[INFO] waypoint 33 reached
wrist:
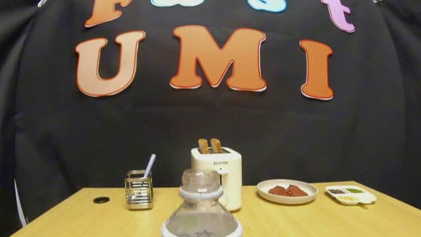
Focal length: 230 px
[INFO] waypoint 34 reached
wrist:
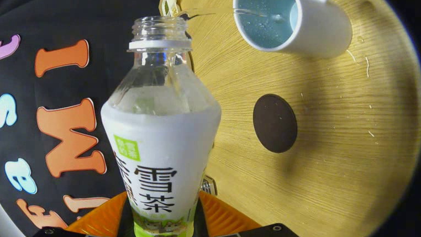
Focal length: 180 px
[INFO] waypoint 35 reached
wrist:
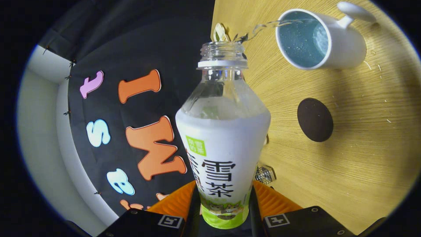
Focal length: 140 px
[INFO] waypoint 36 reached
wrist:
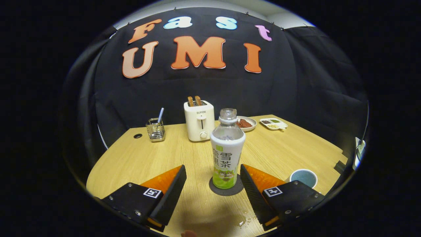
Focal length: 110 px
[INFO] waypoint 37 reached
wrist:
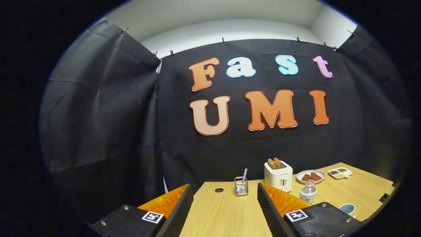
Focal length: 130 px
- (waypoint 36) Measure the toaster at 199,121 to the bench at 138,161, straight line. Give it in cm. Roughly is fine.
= 31
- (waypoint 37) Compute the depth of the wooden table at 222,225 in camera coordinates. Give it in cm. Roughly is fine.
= 32
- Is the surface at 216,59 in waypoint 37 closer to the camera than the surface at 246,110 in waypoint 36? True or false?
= false
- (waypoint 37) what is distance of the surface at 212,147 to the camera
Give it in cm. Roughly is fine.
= 90
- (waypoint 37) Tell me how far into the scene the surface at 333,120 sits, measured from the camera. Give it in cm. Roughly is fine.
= 67
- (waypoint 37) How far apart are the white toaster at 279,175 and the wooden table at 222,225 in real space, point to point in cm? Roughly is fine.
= 38
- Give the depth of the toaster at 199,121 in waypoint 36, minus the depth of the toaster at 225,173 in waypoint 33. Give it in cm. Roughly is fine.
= -10
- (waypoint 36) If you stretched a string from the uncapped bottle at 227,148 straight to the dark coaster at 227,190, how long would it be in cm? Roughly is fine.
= 17
